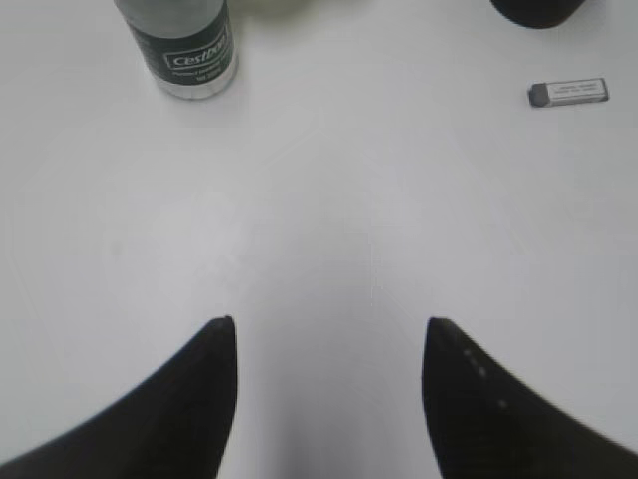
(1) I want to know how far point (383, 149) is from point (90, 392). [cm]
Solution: 24.3 centimetres.
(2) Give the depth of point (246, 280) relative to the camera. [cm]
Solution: 31.8 centimetres.
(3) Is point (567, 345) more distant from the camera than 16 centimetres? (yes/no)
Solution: Yes.
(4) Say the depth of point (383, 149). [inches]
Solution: 13.7 inches.
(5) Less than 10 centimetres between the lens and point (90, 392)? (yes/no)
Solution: No.
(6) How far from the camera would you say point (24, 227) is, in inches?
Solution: 12.3 inches.
